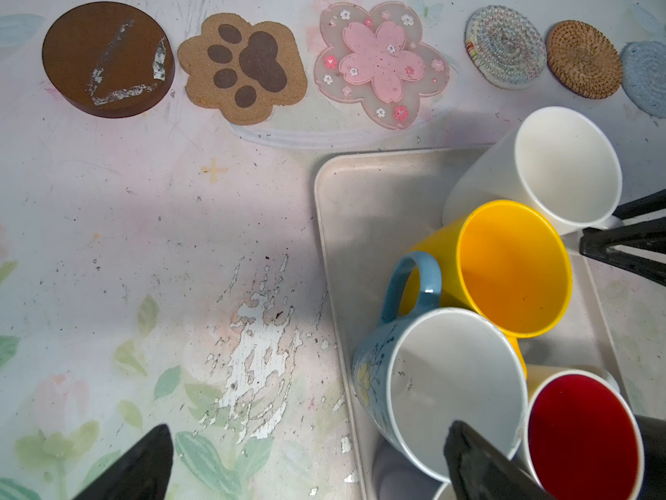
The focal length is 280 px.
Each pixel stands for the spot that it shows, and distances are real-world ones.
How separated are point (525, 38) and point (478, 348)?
39.6cm

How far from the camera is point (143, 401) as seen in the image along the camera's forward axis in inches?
7.86

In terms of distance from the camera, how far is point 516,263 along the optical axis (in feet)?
0.728

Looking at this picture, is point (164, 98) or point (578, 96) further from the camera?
point (578, 96)

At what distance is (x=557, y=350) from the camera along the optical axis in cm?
29.6

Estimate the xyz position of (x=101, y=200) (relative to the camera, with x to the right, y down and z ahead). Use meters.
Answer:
(-0.200, -0.040, 0.227)

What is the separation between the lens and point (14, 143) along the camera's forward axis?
0.726ft

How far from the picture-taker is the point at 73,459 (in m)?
0.180

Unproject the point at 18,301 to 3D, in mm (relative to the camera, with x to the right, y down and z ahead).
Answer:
(-246, 36, 195)

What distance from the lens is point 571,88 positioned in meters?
0.388

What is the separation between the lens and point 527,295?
0.689 ft

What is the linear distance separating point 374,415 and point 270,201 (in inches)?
7.38

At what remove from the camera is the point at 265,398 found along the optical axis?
222 mm

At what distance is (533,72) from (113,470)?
0.502 meters

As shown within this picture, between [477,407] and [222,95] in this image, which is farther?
[222,95]

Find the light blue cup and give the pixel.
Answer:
(451, 390)

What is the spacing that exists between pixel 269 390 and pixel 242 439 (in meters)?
0.040

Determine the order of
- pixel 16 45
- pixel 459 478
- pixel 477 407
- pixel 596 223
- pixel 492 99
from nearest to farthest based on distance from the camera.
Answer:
pixel 459 478, pixel 477 407, pixel 596 223, pixel 16 45, pixel 492 99
